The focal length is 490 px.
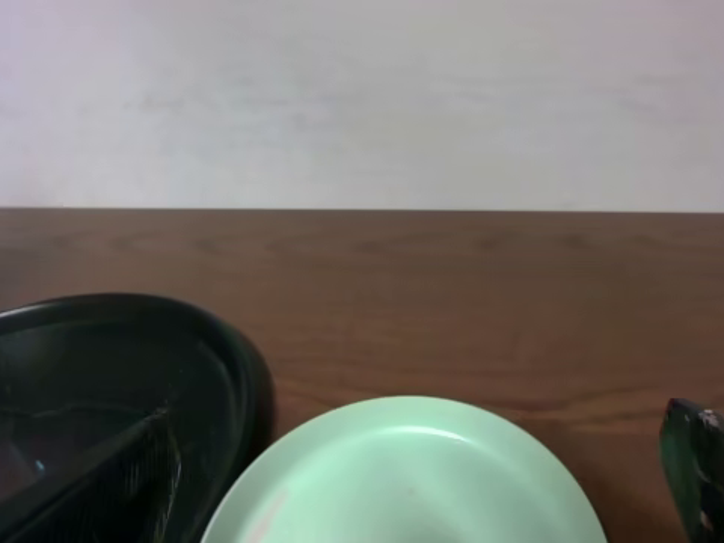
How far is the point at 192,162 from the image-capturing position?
649 mm

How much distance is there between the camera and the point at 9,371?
1.332 ft

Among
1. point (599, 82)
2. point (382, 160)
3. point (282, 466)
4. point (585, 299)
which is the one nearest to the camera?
point (282, 466)

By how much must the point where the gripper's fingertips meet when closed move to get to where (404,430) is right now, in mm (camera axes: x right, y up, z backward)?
(18, -61, -197)

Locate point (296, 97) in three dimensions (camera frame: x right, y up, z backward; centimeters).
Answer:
(-7.5, 20.1, -57.2)

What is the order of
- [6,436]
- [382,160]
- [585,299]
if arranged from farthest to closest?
[382,160] > [585,299] > [6,436]

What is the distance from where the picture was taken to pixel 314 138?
59.2 cm

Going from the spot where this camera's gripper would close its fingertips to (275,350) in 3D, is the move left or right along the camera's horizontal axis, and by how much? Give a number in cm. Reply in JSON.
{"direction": "left", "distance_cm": 7.7}

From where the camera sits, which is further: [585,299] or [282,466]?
[585,299]

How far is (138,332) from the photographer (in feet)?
1.427

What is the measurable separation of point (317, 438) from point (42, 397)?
225mm

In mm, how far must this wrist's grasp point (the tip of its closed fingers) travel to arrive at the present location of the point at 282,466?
202

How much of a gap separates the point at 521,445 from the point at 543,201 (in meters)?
0.384

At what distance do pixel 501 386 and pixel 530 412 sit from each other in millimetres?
28

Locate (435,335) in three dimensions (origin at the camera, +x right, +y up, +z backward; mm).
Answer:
(60, -52, -396)

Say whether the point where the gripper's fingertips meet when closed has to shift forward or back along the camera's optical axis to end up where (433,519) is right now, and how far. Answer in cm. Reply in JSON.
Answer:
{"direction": "forward", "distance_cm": 15.7}

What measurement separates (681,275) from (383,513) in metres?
0.360

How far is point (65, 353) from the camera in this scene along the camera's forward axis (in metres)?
0.420

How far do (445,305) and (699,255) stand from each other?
0.267 m

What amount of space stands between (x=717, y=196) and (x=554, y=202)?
0.602ft

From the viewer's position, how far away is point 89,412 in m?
0.357

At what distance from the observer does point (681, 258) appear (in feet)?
1.508

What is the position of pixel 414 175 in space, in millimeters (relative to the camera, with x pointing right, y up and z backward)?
(64, 116, -590)

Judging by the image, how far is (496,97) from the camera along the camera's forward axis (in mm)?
524

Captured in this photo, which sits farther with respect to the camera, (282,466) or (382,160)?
(382,160)

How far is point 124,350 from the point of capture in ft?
1.364

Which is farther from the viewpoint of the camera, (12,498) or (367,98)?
(367,98)
